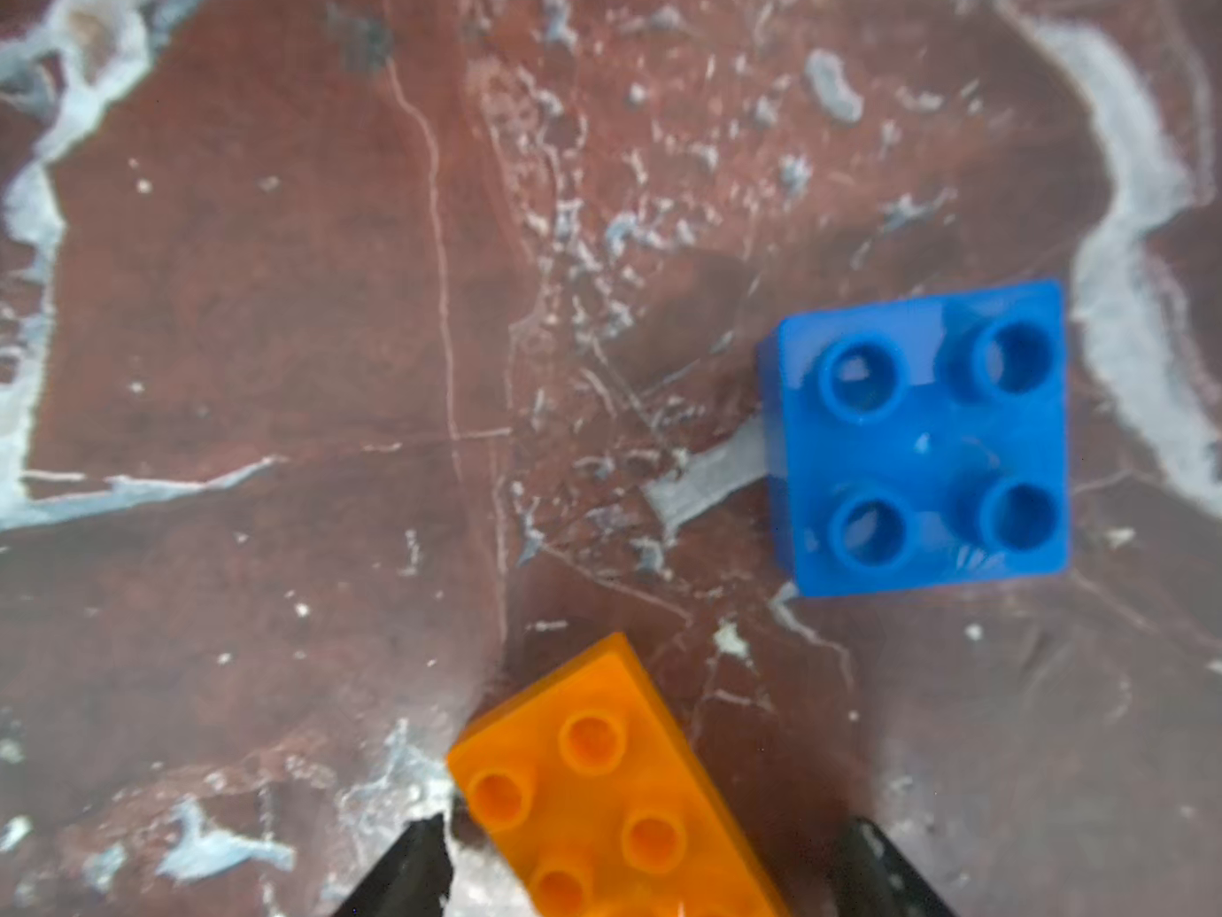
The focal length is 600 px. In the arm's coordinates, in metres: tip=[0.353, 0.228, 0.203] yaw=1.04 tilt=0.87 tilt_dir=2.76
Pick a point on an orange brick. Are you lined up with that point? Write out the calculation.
Orange brick: at (576, 771)
Going straight down, the gripper lands at: (639, 850)
Offset right in the image ~ -0.007 m
Offset up in the image ~ 0.010 m
Image right, in the arm's axes = (cos(yaw), sin(yaw)) = (cos(1.04), sin(1.04)) = (0.506, 0.862)
Image up, in the arm's axes = (-sin(yaw), cos(yaw)) = (-0.862, 0.506)
Move = offset right * image right + offset up * image up = -0.007 * (0.506, 0.862) + 0.010 * (-0.862, 0.506) = (-0.012, -0.001) m
Target = tip + move = (0.353, 0.228) + (-0.012, -0.001) = (0.341, 0.227) m
Length of the move = sqrt((-0.012)**2 + (-0.001)**2) = 0.012 m
Lined up (within 0.02 m)? 0.012 < 0.02, so yes
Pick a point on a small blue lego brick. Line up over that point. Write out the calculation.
Small blue lego brick: at (912, 394)
Going straight down, the gripper lands at: (639, 850)
Offset right in the image ~ 0.041 m
Offset up in the image ~ 0.052 m
Image right, in the arm's axes = (cos(yaw), sin(yaw)) = (cos(1.04), sin(1.04)) = (0.506, 0.862)
Image up, in the arm's axes = (-sin(yaw), cos(yaw)) = (-0.862, 0.506)
Move = offset right * image right + offset up * image up = 0.041 * (0.506, 0.862) + 0.052 * (-0.862, 0.506) = (-0.024, 0.062) m
Target = tip + move = (0.353, 0.228) + (-0.024, 0.062) = (0.329, 0.290) m
Length of the move = sqrt((-0.024)**2 + 0.062**2) = 0.066 m
Lined up before the move (within 0.02 m)? 0.066 >= 0.02, so no
